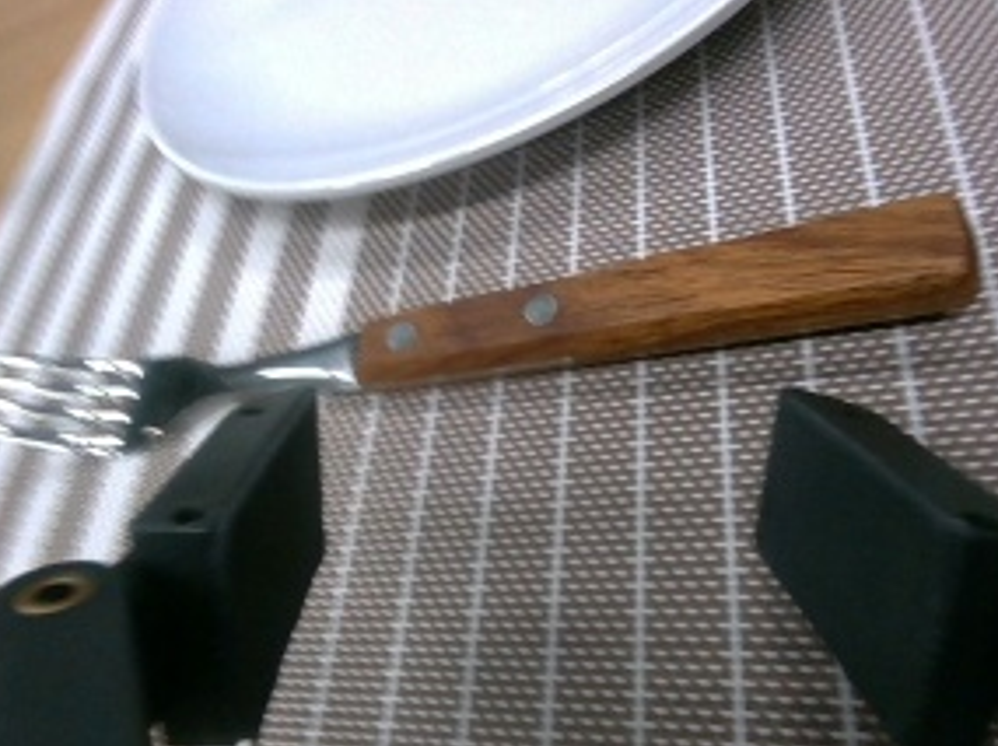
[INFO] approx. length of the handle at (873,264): 9.7 cm.
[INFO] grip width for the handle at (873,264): 1.5 cm.
